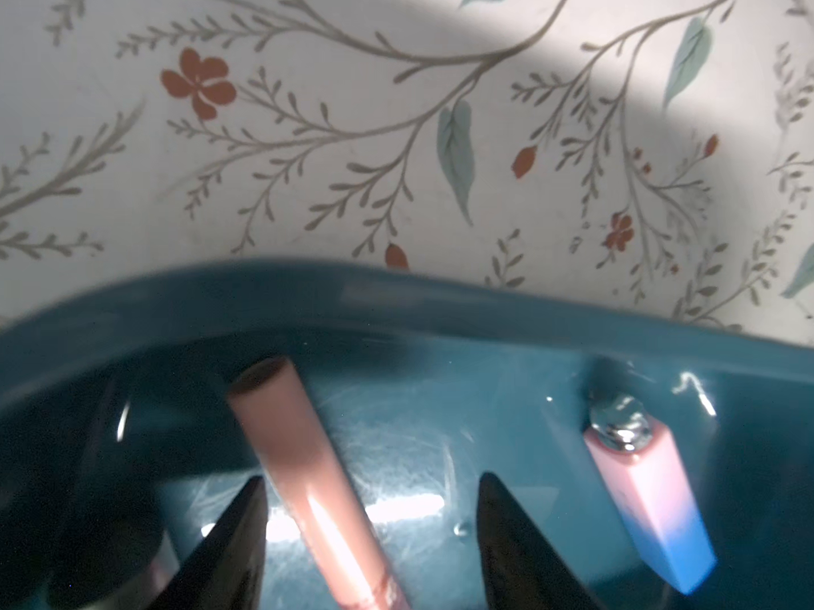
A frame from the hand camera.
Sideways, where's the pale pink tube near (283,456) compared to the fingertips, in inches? left 0.8 in
